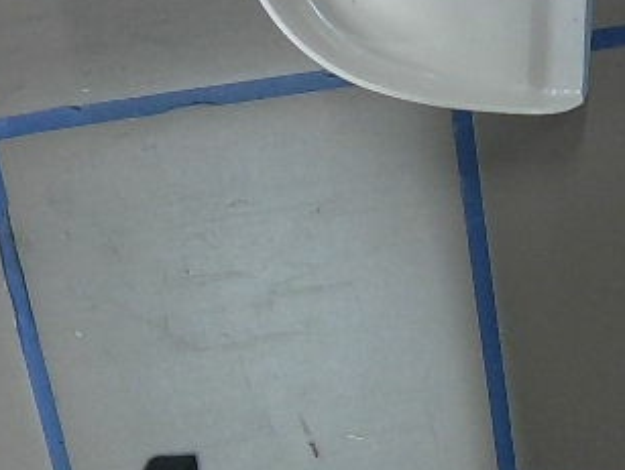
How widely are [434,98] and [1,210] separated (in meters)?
0.225

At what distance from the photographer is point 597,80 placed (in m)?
0.454

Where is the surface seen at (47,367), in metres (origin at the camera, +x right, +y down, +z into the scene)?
(-0.135, 0.068, 0.500)

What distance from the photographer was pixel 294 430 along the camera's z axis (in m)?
0.489

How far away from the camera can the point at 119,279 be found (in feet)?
1.609

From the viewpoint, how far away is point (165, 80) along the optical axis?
47.6 centimetres

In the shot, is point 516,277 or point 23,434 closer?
point 516,277

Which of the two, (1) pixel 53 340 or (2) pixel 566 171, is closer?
(2) pixel 566 171

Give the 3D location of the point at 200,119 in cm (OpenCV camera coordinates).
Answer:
(-5.5, -5.7, 47.7)

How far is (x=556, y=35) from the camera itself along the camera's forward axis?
44.6cm

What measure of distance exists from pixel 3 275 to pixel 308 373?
0.163 m

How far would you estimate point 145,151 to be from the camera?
0.481 meters

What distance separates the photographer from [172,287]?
1.600 feet

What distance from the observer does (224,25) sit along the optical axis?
1.543 feet

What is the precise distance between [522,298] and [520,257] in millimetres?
21

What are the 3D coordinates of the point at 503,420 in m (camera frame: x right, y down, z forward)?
(0.099, 0.096, 0.477)

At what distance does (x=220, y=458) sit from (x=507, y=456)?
0.149 meters

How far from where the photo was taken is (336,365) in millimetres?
483

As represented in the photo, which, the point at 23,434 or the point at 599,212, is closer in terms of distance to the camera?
the point at 599,212

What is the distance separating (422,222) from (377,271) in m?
0.034

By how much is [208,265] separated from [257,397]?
7.3cm
